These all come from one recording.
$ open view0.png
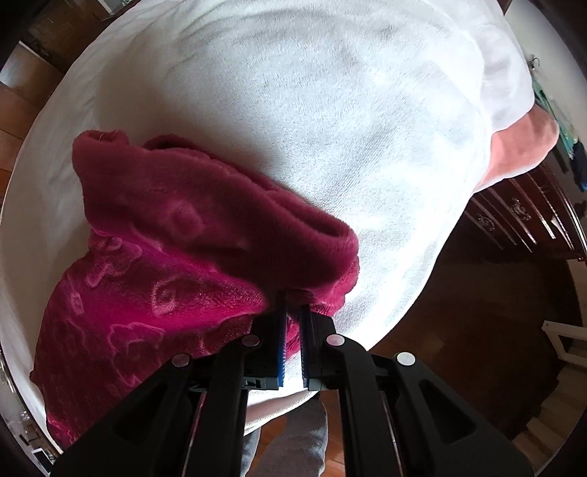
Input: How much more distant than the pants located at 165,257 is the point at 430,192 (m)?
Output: around 0.040 m
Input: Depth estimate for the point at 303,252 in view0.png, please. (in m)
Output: around 0.103 m
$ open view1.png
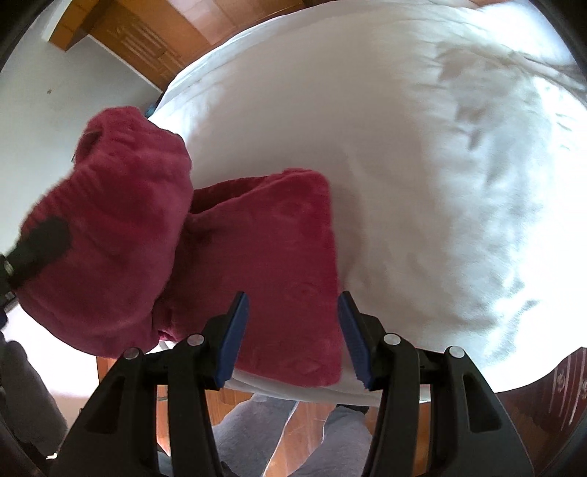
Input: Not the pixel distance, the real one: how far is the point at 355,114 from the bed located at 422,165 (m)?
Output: around 0.108 m
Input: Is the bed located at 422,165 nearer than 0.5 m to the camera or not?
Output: yes
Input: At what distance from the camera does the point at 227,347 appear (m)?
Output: around 0.082 m
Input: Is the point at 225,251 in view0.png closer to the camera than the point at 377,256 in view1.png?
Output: yes
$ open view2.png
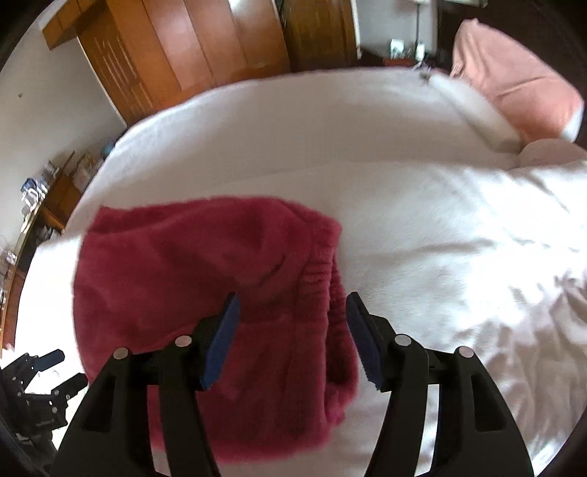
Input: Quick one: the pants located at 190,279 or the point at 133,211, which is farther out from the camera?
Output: the point at 133,211
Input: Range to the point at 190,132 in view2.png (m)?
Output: around 0.698 m
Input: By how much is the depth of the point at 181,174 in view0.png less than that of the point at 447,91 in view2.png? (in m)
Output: 0.491 m
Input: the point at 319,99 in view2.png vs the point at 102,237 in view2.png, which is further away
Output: the point at 319,99 in view2.png
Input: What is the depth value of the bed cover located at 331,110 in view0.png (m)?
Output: around 0.107 m
